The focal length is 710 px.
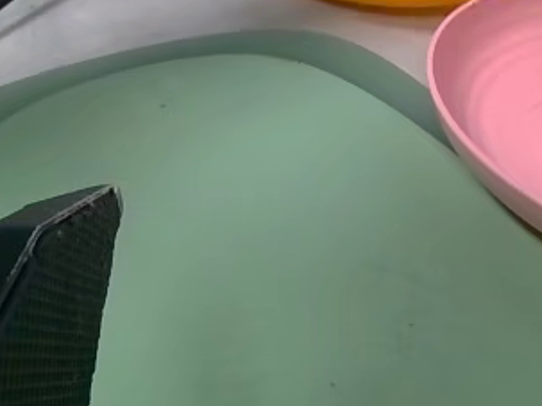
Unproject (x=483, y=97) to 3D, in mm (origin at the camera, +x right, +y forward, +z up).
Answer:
(80, 263, 40)

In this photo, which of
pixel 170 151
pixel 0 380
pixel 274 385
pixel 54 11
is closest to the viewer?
pixel 0 380

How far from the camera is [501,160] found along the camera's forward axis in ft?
0.775

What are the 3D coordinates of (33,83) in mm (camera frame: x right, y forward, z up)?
(-98, 292, 50)

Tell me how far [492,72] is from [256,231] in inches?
4.74

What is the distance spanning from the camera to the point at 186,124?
0.267 metres

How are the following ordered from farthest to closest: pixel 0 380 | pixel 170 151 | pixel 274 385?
pixel 170 151
pixel 274 385
pixel 0 380

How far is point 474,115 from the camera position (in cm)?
25.4

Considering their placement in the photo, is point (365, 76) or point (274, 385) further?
point (365, 76)

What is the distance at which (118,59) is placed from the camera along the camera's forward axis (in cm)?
30.5

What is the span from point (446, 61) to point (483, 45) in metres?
0.029

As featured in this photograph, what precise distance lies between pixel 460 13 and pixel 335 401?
6.72 inches

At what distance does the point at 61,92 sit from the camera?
0.283 metres

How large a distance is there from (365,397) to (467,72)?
144mm

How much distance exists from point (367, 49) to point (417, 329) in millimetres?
148

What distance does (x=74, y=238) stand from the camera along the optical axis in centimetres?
8.6

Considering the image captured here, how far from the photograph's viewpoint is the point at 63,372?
81 mm

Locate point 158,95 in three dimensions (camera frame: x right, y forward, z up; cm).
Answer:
(-4.5, 28.1, 4.3)

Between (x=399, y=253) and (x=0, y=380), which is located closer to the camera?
(x=0, y=380)

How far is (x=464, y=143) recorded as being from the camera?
0.224m

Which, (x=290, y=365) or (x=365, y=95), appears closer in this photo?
(x=290, y=365)

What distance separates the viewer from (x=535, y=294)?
0.201 meters

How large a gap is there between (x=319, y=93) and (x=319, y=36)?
1.84 inches
